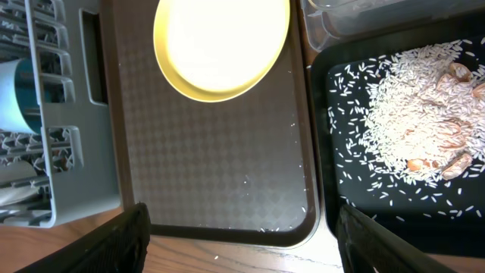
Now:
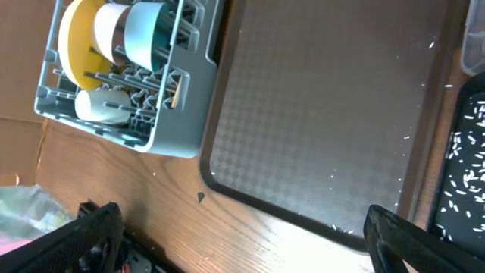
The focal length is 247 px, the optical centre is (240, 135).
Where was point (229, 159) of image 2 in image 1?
[152, 197]
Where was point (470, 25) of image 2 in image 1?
[305, 8]
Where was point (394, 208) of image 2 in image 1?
[304, 194]
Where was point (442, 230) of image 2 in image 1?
[346, 199]
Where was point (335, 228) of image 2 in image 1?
[263, 231]
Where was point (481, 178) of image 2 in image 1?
[359, 143]
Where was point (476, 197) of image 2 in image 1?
[360, 161]
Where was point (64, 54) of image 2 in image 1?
out of view
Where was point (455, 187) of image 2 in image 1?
[343, 158]
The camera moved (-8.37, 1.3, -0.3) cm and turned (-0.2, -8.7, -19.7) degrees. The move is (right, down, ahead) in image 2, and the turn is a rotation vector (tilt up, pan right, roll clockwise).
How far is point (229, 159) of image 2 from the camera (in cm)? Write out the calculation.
In image 1: (152, 197)
Lens distortion: small
With the camera's turn undone = (152, 197) rotated by (0.2, 8.7, 19.7) degrees = (177, 168)
Shift in x = 177 - 229 = -52 px
Pixels from centre = 177 - 240 = -63 px
Depth = (focal length × move right - pixels from centre × move ahead) / shift = (247 × (-8.37) - (-63) × (-0.3)) / (-52) = (-2067.39 - 18.9) / (-52) = -2086.29 / (-52) = 40.1 cm
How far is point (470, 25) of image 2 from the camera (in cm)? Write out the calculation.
In image 1: (305, 8)
Lens distortion: small
With the camera's turn undone = (305, 8) rotated by (0.2, 8.7, 19.7) degrees = (390, 36)
Shift in x = 390 - 470 = -80 px
Pixels from centre = 390 - 240 = 150 px
Depth = (focal length × move right - pixels from centre × move ahead) / shift = (247 × (-8.37) - 150 × (-0.3)) / (-80) = (-2067.39 - (-45)) / (-80) = -2022.39 / (-80) = 25.3 cm
